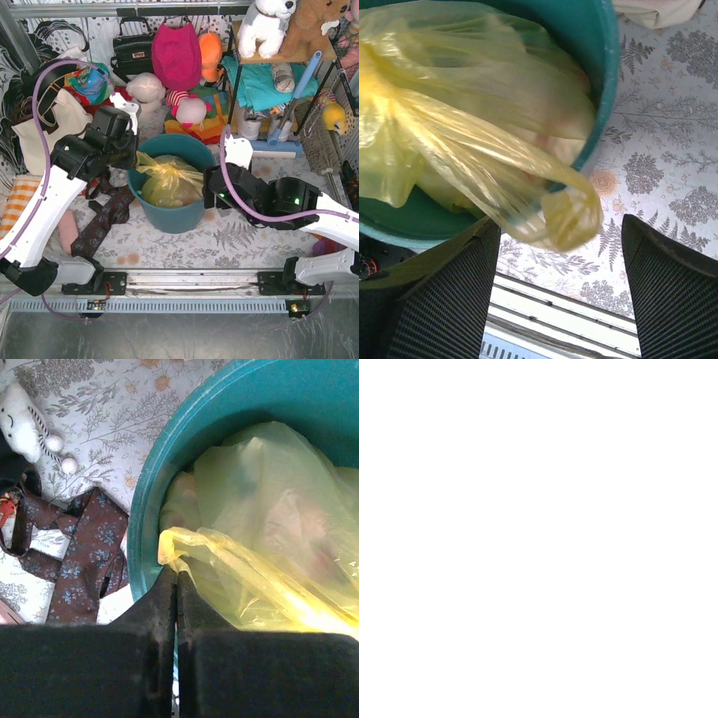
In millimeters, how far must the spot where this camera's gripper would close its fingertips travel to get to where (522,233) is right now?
23

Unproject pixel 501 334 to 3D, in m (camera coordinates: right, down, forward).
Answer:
(-0.055, 0.236, 0.442)

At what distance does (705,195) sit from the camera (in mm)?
396

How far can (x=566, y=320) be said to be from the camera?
421 millimetres

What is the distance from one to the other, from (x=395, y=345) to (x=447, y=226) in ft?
0.626

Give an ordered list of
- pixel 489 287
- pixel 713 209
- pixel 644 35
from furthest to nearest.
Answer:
pixel 644 35
pixel 713 209
pixel 489 287

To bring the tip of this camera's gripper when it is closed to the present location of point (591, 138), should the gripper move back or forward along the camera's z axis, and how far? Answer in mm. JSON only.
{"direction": "forward", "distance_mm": 25}

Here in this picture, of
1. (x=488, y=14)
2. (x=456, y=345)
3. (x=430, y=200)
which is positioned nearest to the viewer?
(x=456, y=345)

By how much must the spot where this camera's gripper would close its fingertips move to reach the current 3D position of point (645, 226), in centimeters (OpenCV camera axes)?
(3.4, -0.1, -3.0)

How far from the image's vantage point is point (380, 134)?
15.9 cm

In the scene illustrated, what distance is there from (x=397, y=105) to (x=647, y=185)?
0.355m

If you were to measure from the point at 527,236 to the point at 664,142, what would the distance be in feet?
1.099

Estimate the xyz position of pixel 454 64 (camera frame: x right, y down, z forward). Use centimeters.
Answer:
(-5.6, -7.7, 19.9)

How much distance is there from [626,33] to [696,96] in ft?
0.483

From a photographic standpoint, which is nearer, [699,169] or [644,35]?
[699,169]

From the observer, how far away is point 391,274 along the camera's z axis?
76 mm

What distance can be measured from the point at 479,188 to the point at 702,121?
1.252ft

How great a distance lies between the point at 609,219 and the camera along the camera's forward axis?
16.69 inches

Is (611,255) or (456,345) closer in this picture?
(456,345)

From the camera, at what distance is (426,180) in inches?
10.07

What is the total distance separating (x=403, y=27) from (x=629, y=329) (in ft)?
1.409

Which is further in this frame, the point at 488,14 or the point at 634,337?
the point at 634,337

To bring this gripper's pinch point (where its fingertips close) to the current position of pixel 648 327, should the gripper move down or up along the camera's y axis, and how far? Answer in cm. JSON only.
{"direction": "down", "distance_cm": 3.2}

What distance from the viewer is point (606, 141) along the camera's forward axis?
1.437 ft

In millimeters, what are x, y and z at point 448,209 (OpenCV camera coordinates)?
(-84, 28, 277)

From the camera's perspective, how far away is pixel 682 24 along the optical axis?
0.430 m

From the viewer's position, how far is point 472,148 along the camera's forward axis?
6.05 inches
